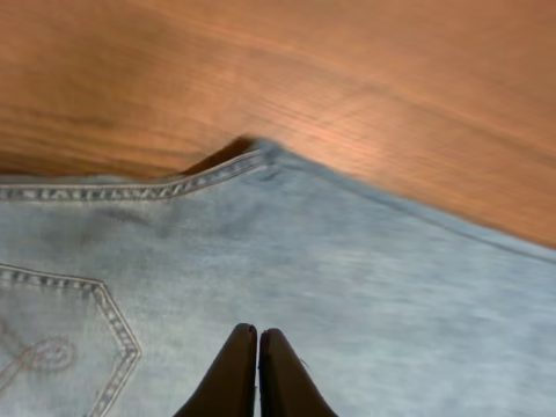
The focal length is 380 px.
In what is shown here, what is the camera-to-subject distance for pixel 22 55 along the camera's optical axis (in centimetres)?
24.3

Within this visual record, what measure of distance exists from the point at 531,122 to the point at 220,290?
0.29 m

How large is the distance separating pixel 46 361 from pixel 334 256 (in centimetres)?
23.4

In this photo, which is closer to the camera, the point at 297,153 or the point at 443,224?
the point at 297,153

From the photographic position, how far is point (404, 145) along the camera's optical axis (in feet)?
1.00

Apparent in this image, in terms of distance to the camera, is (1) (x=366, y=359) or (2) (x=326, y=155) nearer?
(2) (x=326, y=155)

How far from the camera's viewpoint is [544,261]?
0.35 meters

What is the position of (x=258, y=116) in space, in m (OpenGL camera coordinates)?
(-0.015, 0.068, -0.280)

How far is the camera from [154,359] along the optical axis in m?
0.29

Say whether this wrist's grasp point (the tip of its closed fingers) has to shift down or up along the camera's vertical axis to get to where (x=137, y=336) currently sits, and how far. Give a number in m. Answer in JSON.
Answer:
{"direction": "down", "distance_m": 0.064}

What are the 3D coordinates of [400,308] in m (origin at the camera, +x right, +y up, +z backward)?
(0.104, -0.085, -0.325)

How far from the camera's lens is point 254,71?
27.5 centimetres

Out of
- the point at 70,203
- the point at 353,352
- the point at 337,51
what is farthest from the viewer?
the point at 353,352

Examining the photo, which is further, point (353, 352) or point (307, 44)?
point (353, 352)

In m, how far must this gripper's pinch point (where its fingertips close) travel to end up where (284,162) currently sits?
0.20

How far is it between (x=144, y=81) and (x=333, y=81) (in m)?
0.14

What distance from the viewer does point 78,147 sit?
0.26m

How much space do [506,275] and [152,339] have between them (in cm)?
30.8

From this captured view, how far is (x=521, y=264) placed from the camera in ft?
1.13

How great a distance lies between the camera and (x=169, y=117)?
0.877 feet

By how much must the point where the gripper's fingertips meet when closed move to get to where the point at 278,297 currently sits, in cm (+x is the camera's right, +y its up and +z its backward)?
(0.5, -3.7, -20.7)

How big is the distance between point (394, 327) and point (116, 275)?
0.760 feet

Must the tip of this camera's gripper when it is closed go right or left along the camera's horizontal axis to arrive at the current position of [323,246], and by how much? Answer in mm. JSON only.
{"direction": "right", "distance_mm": 42}

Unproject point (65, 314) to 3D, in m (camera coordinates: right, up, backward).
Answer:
(-0.158, -0.079, -0.270)

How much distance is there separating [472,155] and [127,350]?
0.32 meters

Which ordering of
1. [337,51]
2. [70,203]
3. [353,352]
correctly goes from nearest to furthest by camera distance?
1. [70,203]
2. [337,51]
3. [353,352]

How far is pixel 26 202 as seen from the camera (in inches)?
10.04
